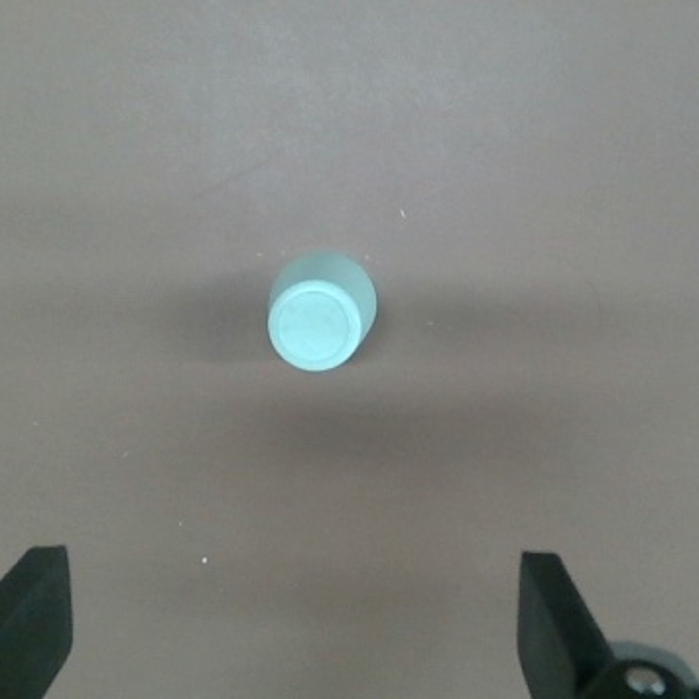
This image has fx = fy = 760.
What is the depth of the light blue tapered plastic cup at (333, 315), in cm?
46.0
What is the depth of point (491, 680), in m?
0.59
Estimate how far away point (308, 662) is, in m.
0.59
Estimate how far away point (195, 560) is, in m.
0.58
